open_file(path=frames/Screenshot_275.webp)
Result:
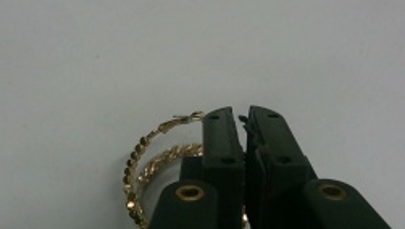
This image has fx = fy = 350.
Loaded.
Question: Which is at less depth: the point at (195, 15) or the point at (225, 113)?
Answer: The point at (225, 113).

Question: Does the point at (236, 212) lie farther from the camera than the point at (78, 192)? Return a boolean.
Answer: False

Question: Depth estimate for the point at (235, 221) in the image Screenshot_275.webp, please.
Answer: 3.1 inches.

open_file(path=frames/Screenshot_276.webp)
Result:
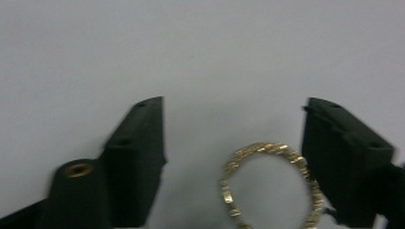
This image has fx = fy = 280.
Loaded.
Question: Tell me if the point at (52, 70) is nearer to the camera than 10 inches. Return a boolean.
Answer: True

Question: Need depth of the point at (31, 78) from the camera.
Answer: 5.8 inches.

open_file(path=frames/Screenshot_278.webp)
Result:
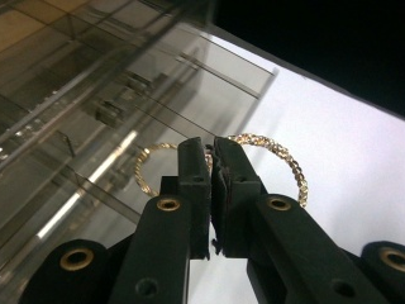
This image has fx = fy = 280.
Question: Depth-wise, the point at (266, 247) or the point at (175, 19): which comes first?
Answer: The point at (266, 247).

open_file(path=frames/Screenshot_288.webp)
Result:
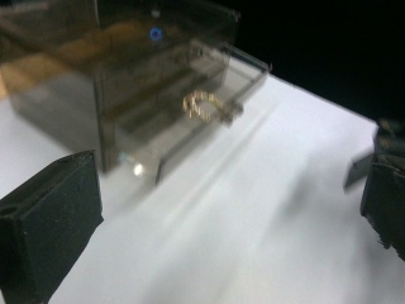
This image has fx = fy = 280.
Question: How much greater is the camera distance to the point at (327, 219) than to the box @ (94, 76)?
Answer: 3.3 inches.

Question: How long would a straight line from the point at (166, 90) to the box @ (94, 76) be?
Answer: 4.0 inches.

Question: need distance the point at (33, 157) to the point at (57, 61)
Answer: 4.3 inches.

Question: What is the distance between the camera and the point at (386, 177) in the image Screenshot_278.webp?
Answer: 10.2 inches.

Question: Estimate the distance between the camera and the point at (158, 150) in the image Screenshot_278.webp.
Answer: 8.8 inches.

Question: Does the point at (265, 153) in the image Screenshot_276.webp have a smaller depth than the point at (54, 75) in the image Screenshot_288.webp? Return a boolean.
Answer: True

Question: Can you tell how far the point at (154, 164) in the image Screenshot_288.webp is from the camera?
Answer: 8.3 inches.

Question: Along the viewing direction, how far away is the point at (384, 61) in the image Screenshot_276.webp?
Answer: 6.7 inches.

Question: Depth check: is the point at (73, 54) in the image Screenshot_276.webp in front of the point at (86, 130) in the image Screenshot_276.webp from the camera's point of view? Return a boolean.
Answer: False

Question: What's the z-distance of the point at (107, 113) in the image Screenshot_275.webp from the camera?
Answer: 6.0 inches.

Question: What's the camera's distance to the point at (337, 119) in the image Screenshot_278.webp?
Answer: 11.5 inches.

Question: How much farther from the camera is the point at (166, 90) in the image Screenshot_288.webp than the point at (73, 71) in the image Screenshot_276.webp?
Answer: 5.2 inches.

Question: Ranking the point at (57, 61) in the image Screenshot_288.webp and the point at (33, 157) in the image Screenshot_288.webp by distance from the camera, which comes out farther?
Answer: The point at (33, 157) in the image Screenshot_288.webp.

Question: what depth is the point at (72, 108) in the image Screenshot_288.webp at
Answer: 8.9 inches.

